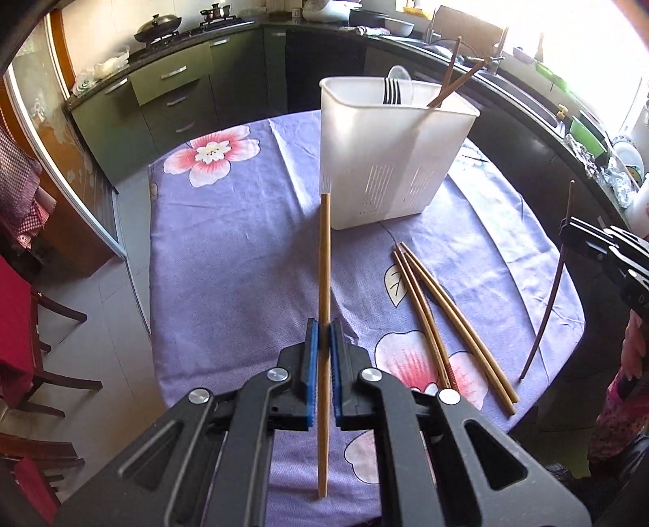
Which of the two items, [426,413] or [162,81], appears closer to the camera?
[426,413]

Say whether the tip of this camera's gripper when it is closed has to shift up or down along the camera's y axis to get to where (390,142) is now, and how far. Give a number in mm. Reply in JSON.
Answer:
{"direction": "up", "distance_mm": 134}

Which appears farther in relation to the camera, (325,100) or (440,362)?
(440,362)

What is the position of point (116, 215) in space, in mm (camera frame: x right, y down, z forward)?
(-1267, -309, 1125)

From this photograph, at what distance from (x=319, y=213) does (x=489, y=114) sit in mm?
710

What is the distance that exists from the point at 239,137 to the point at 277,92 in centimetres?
140.6

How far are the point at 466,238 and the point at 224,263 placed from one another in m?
0.299

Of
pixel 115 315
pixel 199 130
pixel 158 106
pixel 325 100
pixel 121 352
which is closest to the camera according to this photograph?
pixel 325 100

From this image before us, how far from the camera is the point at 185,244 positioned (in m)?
0.266

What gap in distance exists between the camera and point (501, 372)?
0.671 ft

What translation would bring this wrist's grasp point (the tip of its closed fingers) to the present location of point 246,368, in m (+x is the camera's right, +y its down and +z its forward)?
(-0.069, 0.060, 0.077)

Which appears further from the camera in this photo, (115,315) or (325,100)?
(115,315)

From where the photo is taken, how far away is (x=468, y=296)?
0.822 feet

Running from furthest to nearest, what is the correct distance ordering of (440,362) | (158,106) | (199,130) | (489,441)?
(199,130)
(158,106)
(440,362)
(489,441)

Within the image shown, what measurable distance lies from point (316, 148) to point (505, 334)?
1.204ft

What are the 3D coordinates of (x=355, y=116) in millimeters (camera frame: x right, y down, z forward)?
(23, -103, 150)

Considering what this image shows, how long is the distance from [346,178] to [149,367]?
3.554ft

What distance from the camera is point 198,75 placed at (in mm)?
974

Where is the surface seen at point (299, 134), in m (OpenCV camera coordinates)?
(-0.038, -0.218, 0.374)

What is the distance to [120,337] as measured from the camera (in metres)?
0.842

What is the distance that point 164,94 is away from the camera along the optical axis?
3.204 ft

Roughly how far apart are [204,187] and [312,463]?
0.355 m

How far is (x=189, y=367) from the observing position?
20.2 centimetres

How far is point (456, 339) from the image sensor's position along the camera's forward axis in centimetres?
22.7

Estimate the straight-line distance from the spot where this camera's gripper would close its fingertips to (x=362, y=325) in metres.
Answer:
0.111

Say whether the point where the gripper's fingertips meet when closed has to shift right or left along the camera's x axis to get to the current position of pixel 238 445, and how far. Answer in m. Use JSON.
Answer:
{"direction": "left", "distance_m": 0.021}

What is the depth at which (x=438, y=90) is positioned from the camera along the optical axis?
0.192 m
